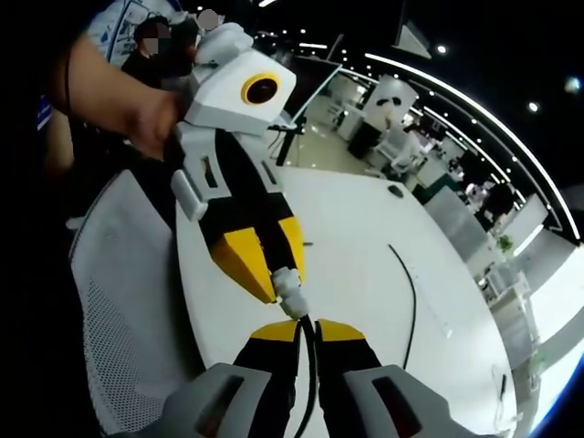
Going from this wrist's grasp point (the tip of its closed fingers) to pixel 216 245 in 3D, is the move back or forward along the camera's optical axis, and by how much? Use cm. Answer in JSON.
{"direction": "back", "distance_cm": 2.4}

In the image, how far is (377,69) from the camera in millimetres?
4012

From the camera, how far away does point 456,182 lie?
5.937 feet

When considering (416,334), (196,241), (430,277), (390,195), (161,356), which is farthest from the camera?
(390,195)

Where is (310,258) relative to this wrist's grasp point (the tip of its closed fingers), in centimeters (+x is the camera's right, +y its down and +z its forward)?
(1.8, 0.6, 29.3)

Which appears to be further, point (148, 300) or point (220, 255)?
point (148, 300)

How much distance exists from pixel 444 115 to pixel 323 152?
5.105 m

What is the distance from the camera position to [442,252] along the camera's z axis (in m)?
0.732

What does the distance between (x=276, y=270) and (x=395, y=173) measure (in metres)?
3.183

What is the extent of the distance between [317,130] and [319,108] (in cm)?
130.7

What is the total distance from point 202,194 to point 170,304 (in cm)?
25.8

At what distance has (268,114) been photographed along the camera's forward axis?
0.133 m

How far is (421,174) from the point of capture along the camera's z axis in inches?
168.35

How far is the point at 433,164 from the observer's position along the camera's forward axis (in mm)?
4084

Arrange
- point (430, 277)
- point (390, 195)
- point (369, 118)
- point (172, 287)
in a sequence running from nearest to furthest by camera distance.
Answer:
point (172, 287), point (430, 277), point (390, 195), point (369, 118)

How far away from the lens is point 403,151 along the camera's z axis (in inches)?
98.74

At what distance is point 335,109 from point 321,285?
4.510 metres

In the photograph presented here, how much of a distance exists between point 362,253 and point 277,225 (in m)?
0.420

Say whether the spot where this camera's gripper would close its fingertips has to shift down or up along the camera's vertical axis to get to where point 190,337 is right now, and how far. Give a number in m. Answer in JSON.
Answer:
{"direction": "down", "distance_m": 0.111}

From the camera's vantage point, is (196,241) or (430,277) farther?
(430,277)

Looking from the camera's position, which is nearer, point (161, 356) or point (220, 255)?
point (220, 255)

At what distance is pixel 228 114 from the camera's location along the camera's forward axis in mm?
113

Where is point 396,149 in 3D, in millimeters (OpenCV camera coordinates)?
(1506, -1237, 2597)

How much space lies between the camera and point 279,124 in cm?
50.0

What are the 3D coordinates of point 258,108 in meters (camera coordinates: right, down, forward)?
(-0.032, -0.090, 0.122)

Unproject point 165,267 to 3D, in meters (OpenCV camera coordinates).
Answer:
(-0.239, 0.071, 0.275)

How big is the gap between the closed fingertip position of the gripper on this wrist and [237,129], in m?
0.149
